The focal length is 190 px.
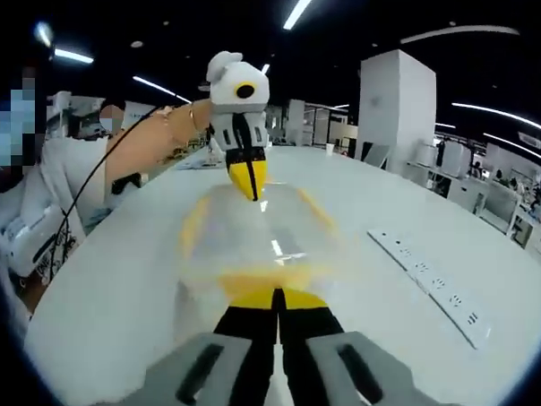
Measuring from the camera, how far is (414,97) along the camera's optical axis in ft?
6.426

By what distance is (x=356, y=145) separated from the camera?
318.1cm

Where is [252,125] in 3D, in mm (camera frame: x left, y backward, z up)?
(26, -247, 109)

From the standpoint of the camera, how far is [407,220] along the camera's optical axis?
0.375 metres

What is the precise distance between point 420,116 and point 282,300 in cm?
343.0

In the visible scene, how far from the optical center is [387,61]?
197.3 cm

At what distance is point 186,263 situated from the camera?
23.2cm

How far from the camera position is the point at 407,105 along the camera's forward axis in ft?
6.574

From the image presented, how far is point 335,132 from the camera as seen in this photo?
5590 mm

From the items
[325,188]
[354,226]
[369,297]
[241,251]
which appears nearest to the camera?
[369,297]

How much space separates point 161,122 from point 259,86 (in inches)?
7.72

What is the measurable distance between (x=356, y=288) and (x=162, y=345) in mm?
225

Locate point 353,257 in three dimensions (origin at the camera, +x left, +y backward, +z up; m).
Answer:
(-0.124, -0.256, -0.082)

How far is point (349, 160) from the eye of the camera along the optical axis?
1.208 metres

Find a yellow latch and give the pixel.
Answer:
(250,281)

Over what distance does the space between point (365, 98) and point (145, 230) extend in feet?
12.107

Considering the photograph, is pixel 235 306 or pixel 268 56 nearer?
pixel 235 306

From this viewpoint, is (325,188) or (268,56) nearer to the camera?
(325,188)
